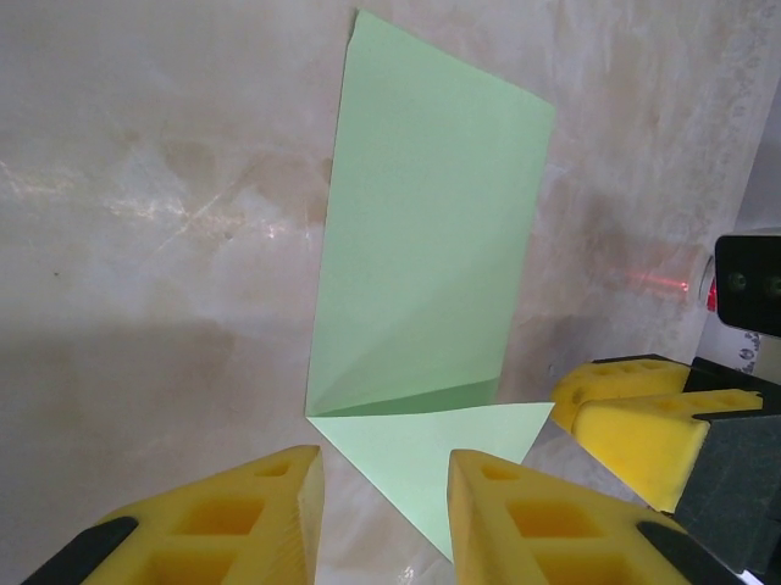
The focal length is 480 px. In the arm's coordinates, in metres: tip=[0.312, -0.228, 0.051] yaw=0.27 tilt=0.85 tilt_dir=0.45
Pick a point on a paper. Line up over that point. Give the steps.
Paper: at (427, 219)
Going straight down, the gripper lands at: (273, 404)
Error right in the image ≈ 0.056 m
Error up in the image ≈ 0.040 m
Image right, in the arm's axes = (cos(yaw), sin(yaw)) = (cos(0.27), sin(0.27)) = (0.964, 0.267)
Image up, in the arm's axes = (-sin(yaw), cos(yaw)) = (-0.267, 0.964)
Move = error right × image right + error up × image up = 0.056 × (0.964, 0.267) + 0.040 × (-0.267, 0.964) = (0.043, 0.054) m
New position = tip + move = (0.312, -0.228) + (0.043, 0.054) = (0.355, -0.174) m
Distance to move = √(0.043² + 0.054²) = 0.069 m
Lined up before moving (within 0.02 m)? 0.069 ≥ 0.02, so no
